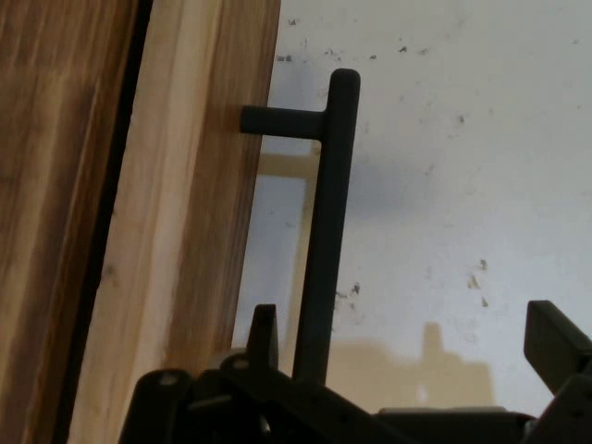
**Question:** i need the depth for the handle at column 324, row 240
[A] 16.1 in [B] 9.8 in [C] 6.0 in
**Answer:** B

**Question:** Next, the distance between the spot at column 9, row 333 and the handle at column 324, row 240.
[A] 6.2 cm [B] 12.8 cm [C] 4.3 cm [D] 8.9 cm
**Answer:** B

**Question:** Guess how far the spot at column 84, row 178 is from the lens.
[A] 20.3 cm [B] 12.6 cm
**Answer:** A

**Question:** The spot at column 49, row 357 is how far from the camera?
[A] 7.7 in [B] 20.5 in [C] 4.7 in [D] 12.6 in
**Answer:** A

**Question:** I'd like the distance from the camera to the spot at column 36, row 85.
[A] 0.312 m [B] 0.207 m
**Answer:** B

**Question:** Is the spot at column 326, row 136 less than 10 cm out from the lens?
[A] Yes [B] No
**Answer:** B

